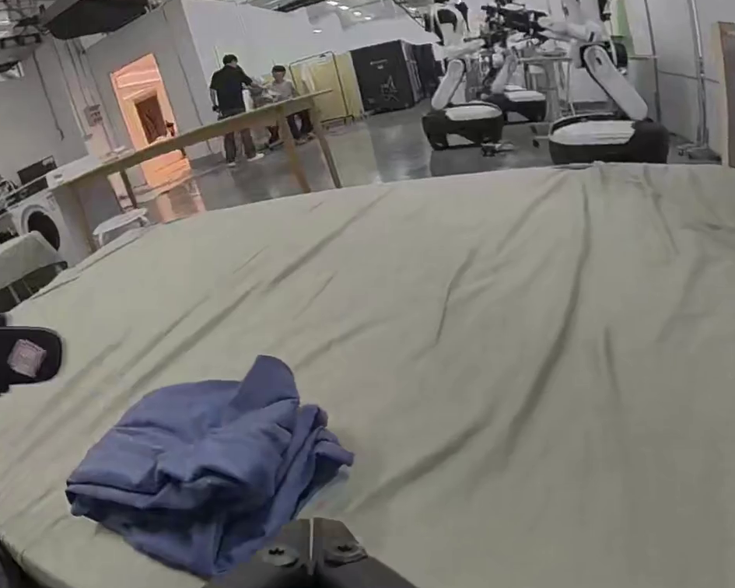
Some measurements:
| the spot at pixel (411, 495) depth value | 1.0 ft |
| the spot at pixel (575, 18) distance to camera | 6.4 ft |
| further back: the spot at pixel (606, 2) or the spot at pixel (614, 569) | the spot at pixel (606, 2) |
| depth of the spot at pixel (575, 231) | 2.2 ft |
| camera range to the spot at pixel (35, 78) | 19.0 ft |
